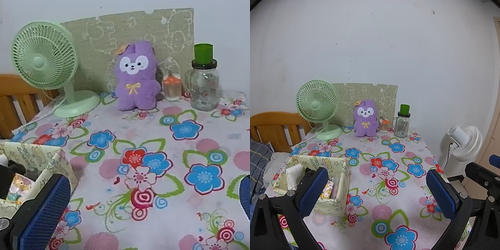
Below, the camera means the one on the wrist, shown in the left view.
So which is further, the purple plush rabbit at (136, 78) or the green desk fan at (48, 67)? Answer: The purple plush rabbit.
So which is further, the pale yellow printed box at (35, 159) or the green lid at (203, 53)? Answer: The green lid.
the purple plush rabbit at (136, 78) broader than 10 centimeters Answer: Yep.
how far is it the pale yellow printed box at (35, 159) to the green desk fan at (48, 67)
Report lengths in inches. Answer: About 11.0 inches.
